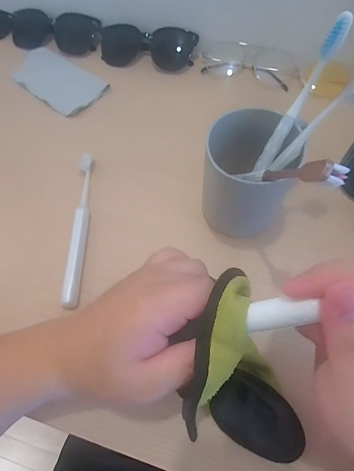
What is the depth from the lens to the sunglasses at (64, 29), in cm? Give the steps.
Opposite edges: (12, 25), (99, 37)
Actual span across the view ≈ 12.8 cm
Span in the image = √((99 - 12)² + (37 - 25)²) = 88 px
Focal length ≈ 300 px
Depth = focal length · actual span / span in the image = 300 · 12.8 / 88 = 43.6 cm
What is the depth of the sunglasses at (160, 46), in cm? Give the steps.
Opposite edges: (100, 39), (196, 45)
Actual span across the view ≈ 13.6 cm
Span in the image = √((196 - 100)² + (45 - 39)²) = 96 px
Depth = focal length · actual span / span in the image = 300 · 13.6 / 96 = 42.5 cm
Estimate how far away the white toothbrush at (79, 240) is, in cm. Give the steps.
Opposite edges: (89, 155), (68, 309)
Actual span across the view ≈ 16.6 cm
Span in the image = √((89 - 68)² + (309 - 155)²) = 155 px
Depth = focal length · actual span / span in the image = 300 · 16.6 / 155 = 32.1 cm
